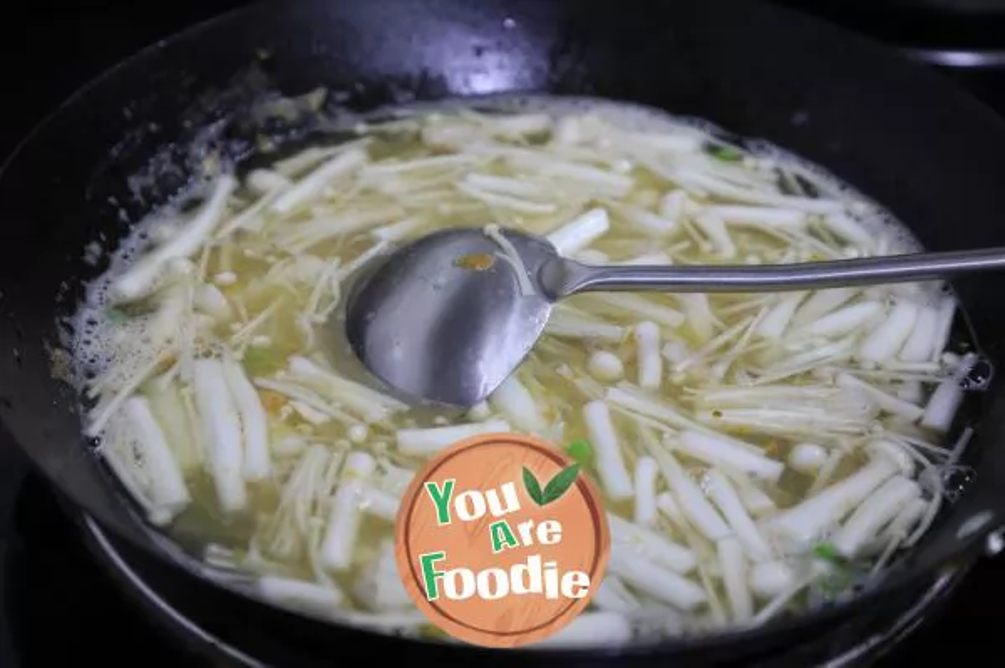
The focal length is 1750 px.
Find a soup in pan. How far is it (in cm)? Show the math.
Location: (610, 380)
Endpoints: (81, 340), (958, 394)
Apparent span = sqrt((958 - 81)^2 + (394 - 340)^2) = 879 px
Physical span ≈ 26.5 cm
Depth = focal length * physical span / apparent span = 1750 * 26.5 / 879 = 52.8 cm
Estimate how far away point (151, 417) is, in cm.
51.0
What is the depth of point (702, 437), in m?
0.511
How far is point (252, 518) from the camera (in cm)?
48.9
